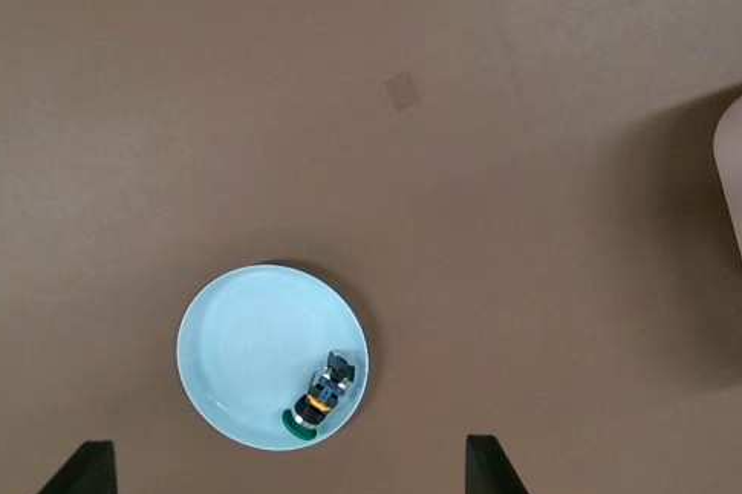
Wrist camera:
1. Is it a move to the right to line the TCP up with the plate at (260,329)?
Nope.
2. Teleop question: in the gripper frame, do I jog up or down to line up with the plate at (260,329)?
It's down in the gripper's frame.
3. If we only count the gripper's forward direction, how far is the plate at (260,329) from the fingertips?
Something like 40.4 cm.
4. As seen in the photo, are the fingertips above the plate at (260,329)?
Nope.
